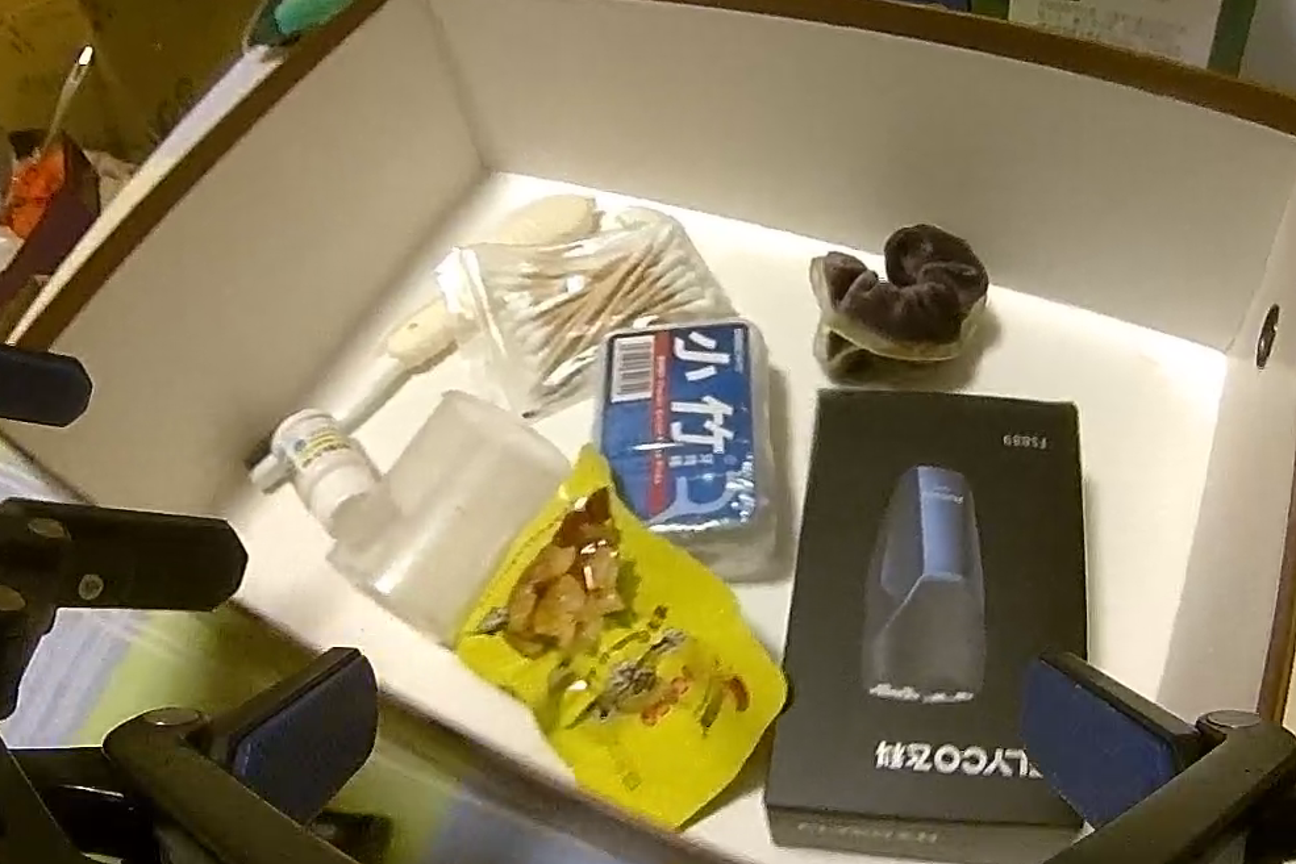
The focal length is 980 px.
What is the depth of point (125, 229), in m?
0.273
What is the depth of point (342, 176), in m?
0.352
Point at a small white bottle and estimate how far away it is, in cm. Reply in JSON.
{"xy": [319, 462], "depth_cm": 31.6}
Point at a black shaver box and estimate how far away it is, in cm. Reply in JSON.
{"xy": [932, 605], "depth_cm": 23.5}
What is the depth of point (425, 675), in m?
0.289
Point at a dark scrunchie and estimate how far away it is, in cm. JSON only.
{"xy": [897, 296], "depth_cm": 30.1}
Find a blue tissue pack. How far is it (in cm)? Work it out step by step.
Location: (694, 428)
Edge pixels: (606, 464), (771, 444)
Size in the image = sqrt((771 - 606)**2 + (464 - 444)**2) = 166 px
Physical size ~ 4.9 cm
Distance = focal length * physical size / size in the image = 980 * 4.9 / 166 = 28.9 cm
